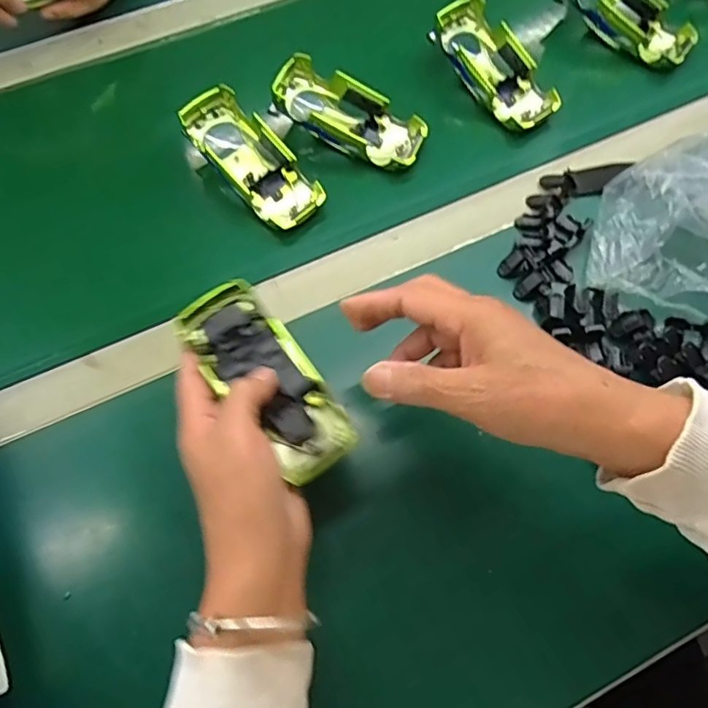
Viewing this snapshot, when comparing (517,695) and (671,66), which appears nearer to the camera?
(517,695)

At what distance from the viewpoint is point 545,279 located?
42.4cm

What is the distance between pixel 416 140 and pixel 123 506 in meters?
0.373

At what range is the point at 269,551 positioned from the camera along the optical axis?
0.911 feet

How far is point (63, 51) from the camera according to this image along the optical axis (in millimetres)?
552

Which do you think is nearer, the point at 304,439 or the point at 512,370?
the point at 512,370

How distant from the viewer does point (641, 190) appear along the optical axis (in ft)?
1.381

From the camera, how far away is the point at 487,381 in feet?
0.873

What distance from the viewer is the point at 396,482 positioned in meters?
0.386

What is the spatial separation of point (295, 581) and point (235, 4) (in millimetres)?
566

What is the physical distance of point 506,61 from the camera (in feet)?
1.706

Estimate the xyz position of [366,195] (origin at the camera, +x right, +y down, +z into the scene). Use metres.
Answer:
(0.011, -0.139, 0.492)

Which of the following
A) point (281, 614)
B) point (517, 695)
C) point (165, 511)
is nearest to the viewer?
point (281, 614)

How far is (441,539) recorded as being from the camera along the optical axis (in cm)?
37.5

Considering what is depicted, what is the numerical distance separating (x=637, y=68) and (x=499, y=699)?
0.557m

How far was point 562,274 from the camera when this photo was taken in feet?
1.426

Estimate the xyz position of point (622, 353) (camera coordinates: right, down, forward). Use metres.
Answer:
(0.192, 0.000, 0.404)

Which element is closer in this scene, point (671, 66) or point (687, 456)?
point (687, 456)

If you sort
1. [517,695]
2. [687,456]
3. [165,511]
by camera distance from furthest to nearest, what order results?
[165,511]
[517,695]
[687,456]

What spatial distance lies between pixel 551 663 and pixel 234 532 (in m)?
0.215

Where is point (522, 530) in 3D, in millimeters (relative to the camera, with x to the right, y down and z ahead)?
(109, 114, 364)

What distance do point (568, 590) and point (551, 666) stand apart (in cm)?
4.5

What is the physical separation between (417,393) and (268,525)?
0.100m
